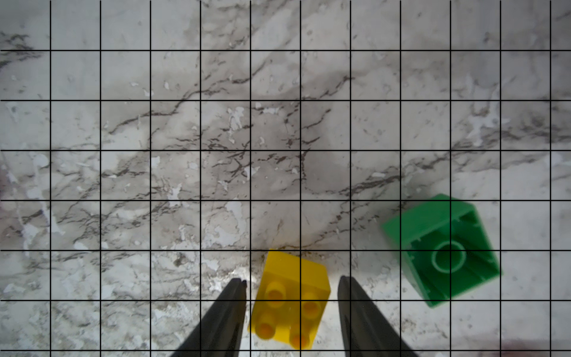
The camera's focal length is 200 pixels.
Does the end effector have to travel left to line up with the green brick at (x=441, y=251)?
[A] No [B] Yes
A

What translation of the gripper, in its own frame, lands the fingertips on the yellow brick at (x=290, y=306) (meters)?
0.001 m to the right, 0.002 m down and 0.006 m back.

